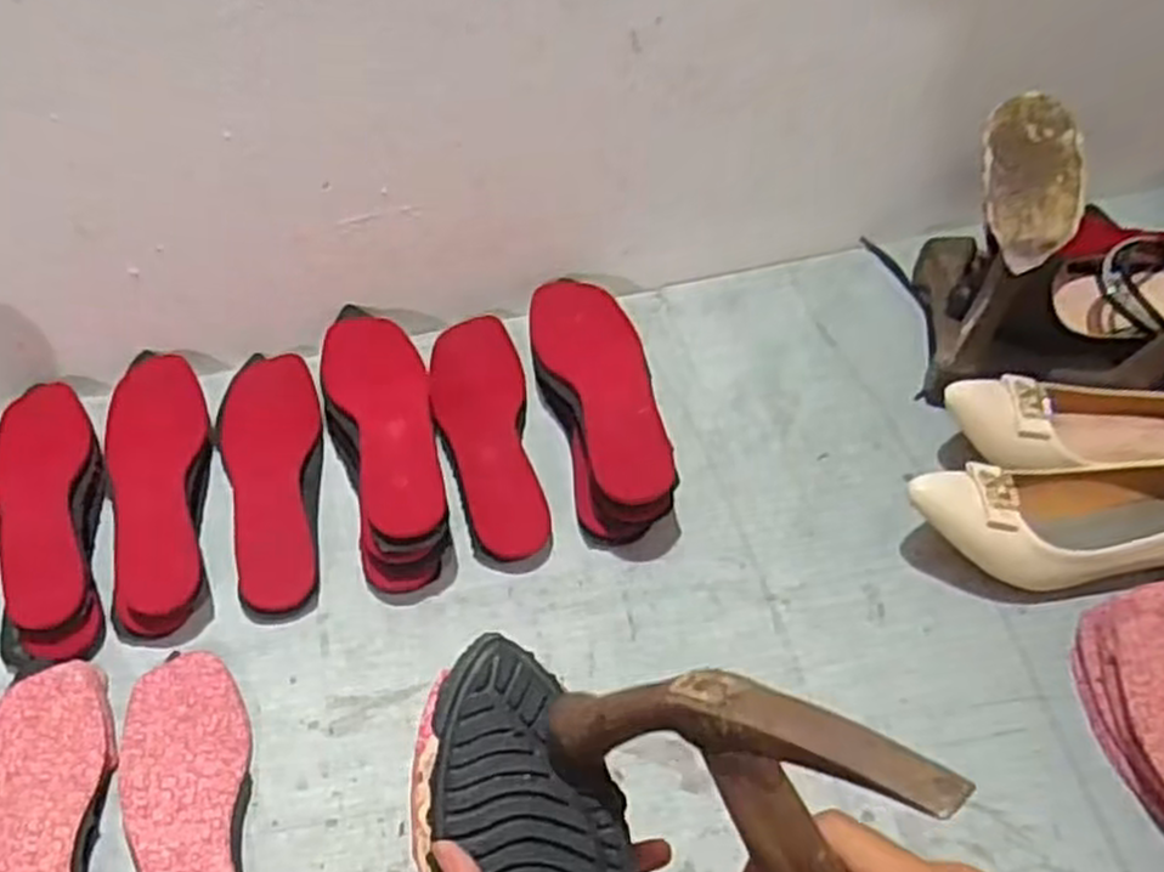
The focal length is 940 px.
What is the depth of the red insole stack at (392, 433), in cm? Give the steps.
Endpoints: (358, 308), (406, 593)
Real size ≈ 22.6 cm
Apparent size = √((406 - 358)² + (593 - 308)²) = 289 px
Depth = focal length · real size / apparent size = 940 · 22.6 / 289 = 73.5 cm
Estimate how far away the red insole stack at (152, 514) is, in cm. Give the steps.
Endpoints: (157, 352), (157, 639)
Real size ≈ 22.3 cm
Apparent size = 639 - 352 = 287 px
Depth = focal length · real size / apparent size = 940 · 22.3 / 287 = 73.0 cm
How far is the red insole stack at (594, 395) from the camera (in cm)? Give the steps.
Endpoints: (561, 279), (638, 539)
Real size ≈ 21.4 cm
Apparent size = √((638 - 561)² + (539 - 279)²) = 271 px
Depth = focal length · real size / apparent size = 940 · 21.4 / 271 = 74.2 cm
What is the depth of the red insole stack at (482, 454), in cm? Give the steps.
Endpoints: (465, 320), (508, 562)
Real size ≈ 19.7 cm
Apparent size = √((508 - 465)² + (562 - 320)²) = 246 px
Depth = focal length · real size / apparent size = 940 · 19.7 / 246 = 75.3 cm
